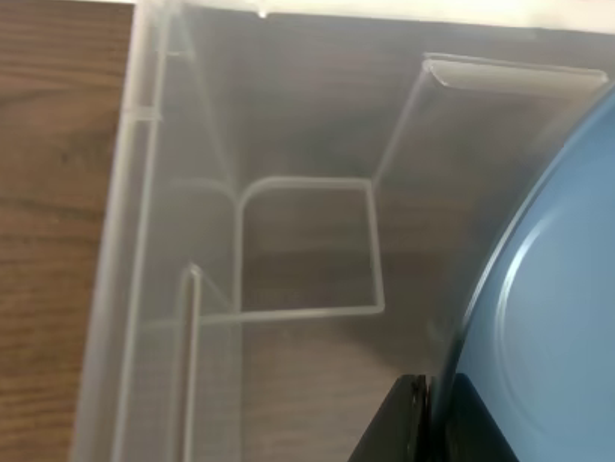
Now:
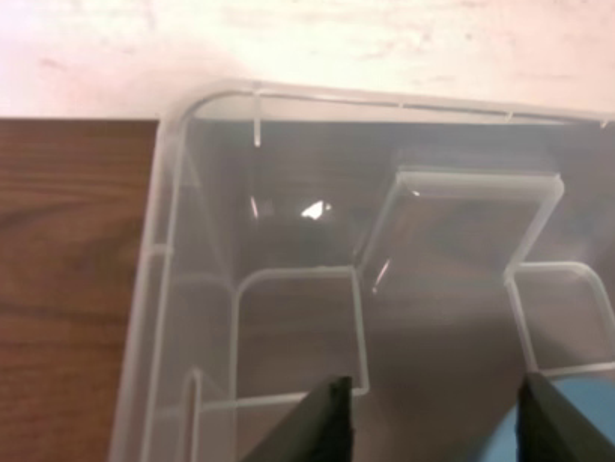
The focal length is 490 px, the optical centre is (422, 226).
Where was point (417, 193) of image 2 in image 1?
[447, 84]
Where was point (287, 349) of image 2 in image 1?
[294, 260]
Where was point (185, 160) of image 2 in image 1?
[177, 14]
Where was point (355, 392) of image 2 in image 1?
[369, 310]
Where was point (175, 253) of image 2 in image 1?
[164, 122]
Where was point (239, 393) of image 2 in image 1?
[244, 307]
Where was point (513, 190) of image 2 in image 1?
[551, 94]
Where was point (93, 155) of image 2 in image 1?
[80, 39]
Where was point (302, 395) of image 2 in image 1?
[311, 311]
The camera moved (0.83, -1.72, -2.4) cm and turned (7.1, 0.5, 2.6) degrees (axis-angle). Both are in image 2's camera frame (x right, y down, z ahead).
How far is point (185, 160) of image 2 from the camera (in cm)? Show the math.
Same point in image 1: (177, 14)
Lens distortion: small
With the camera's turn undone = (177, 14) rotated by (-7.1, -0.5, -2.6) degrees = (175, 93)
Disparity in y = 93 - 160 = -67 px
Pixels from centre = 93 - 226 = -133 px
Depth = (focal length × move down - pixels from centre × move ahead) / disparity = (490 × (-1.72) - (-133) × (-2.4)) / (-67) = (-842.8 - 319.2) / (-67) = -1162 / (-67) = 17.3 cm
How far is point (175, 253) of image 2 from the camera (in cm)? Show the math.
Same point in image 1: (164, 122)
Lens distortion: small
With the camera's turn undone = (164, 122) rotated by (-7.1, -0.5, -2.6) degrees = (160, 195)
Disparity in y = 195 - 253 = -58 px
Pixels from centre = 195 - 226 = -31 px
Depth = (focal length × move down - pixels from centre × move ahead) / disparity = (490 × (-1.72) - (-31) × (-2.4)) / (-58) = (-842.8 - 74.4) / (-58) = -917.2 / (-58) = 15.8 cm
